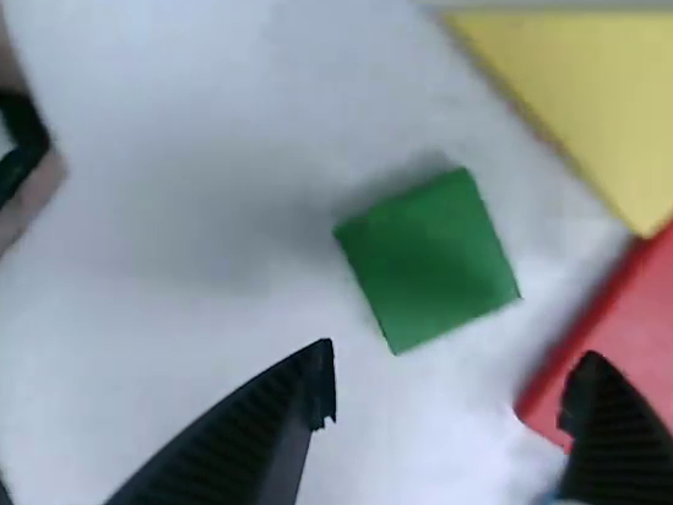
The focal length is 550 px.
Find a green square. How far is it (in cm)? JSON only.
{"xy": [428, 260], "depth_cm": 13.4}
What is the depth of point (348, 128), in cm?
13.2
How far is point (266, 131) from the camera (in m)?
0.131
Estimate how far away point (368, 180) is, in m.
0.135
